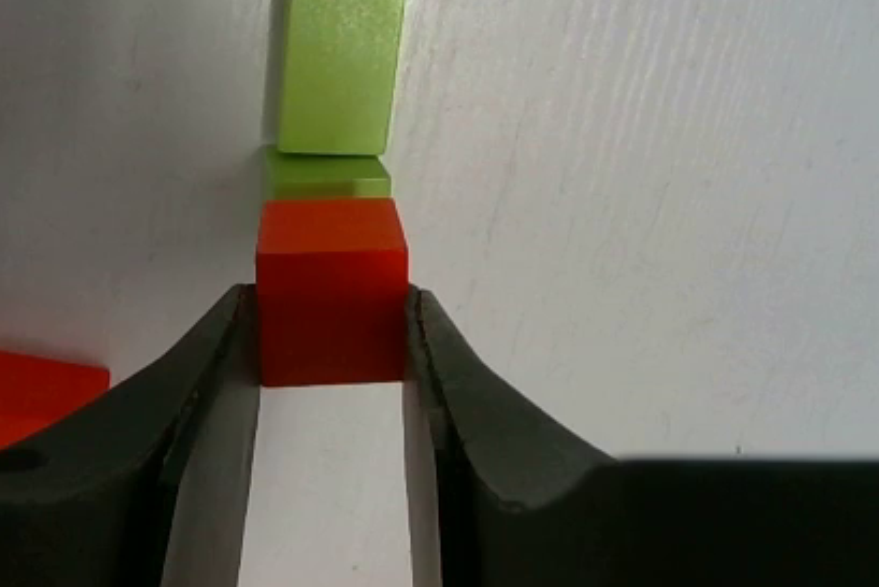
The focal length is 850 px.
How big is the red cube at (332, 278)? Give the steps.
Actual size ≈ 3.5 cm
Edges: (332, 198), (332, 383)
Apparent size = 383 − 198 = 185 px
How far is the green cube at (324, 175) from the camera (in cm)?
18.4
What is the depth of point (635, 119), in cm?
21.2
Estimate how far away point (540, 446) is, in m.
0.081
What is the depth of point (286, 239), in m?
0.148
